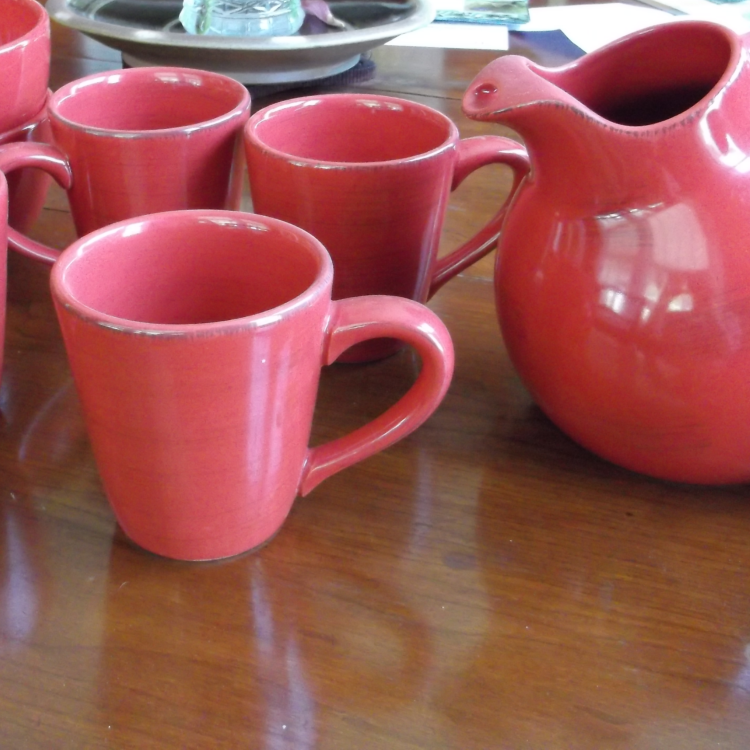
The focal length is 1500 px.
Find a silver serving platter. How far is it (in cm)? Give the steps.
Location: (239, 58)
Edge pixels: (51, 14), (427, 22)
Span in pixels = √((427 − 51)² + (22 − 14)²) = 376 px
Real span ≈ 31.7 cm
Distance from the camera = focal length × real span ÷ span in pixels = 1500 × 31.7 ÷ 376 = 126.5 cm
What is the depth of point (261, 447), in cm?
78.0
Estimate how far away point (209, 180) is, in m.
0.912
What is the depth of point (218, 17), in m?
1.261
